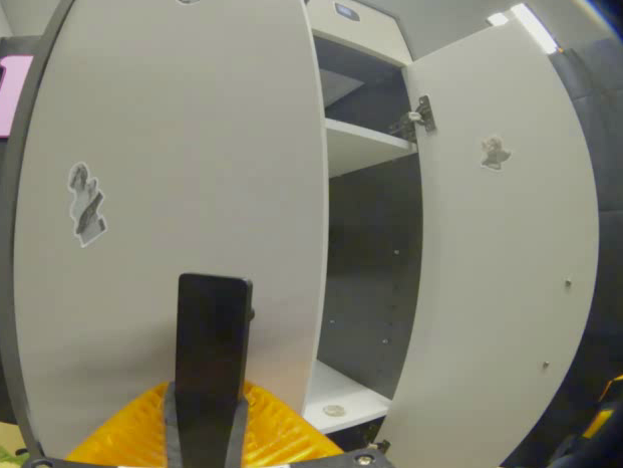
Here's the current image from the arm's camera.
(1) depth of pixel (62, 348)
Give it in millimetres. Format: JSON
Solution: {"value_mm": 113}
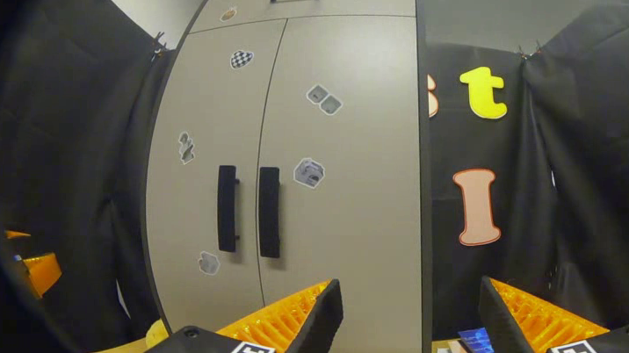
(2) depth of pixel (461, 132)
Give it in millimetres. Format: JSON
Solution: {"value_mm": 929}
